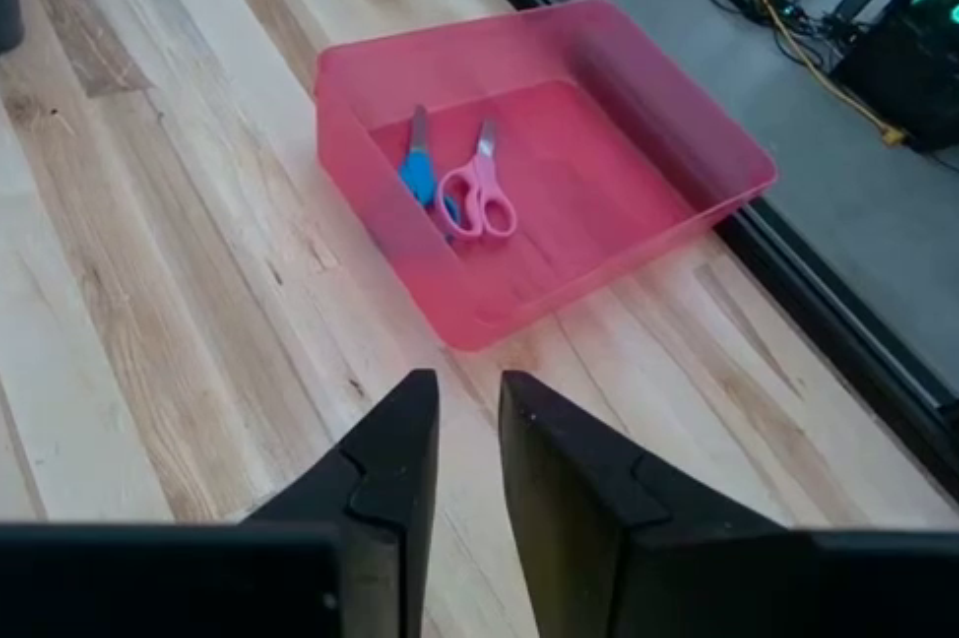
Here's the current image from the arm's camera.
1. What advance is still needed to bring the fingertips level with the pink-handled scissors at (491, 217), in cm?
30.7 cm.
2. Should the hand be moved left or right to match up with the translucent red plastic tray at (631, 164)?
Right.
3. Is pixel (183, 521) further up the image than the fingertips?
No.
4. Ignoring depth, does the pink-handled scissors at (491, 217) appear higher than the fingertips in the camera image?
Yes.
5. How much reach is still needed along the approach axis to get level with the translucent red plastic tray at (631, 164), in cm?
38.8 cm.
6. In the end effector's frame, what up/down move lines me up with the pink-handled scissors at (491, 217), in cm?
4.8 cm down.
